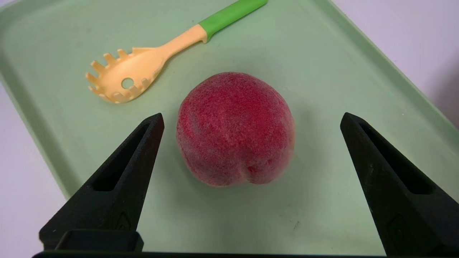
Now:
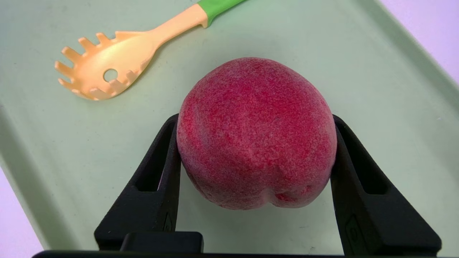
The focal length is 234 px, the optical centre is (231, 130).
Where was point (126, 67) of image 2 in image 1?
[141, 76]
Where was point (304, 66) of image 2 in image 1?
[288, 73]
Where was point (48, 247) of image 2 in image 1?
hidden
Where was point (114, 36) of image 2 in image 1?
[131, 51]
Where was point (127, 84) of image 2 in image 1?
[142, 89]
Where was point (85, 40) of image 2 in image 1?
[108, 55]
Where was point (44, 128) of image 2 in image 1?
[74, 126]
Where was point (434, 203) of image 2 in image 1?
hidden
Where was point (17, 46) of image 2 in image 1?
[51, 61]
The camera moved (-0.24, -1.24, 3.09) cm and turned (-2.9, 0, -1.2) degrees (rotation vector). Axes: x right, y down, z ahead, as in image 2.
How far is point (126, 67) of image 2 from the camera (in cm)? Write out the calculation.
Match in image 1: (141, 76)
Lens distortion: small
With the camera's turn undone = (141, 76) rotated by (2.9, 0, 1.2) degrees = (141, 61)
Parallax in x = 141 - 126 = 15 px
Pixels from centre = 141 - 231 = -90 px
Depth = (focal length * move right - pixels from centre * move ahead) / parallax = (234 * (-0.24) - (-90) * 3.09) / 15 = (-56.16 - (-278.1)) / 15 = 221.94 / 15 = 14.8 cm
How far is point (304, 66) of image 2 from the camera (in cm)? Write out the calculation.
Match in image 1: (288, 73)
Lens distortion: small
With the camera's turn undone = (288, 73) rotated by (2.9, 0, 1.2) degrees = (290, 62)
Parallax in x = 290 - 304 = -14 px
Pixels from centre = 290 - 231 = 59 px
Depth = (focal length * move right - pixels from centre * move ahead) / parallax = (234 * (-0.24) - 59 * 3.09) / (-14) = (-56.16 - 182.31) / (-14) = -238.47 / (-14) = 17.0 cm
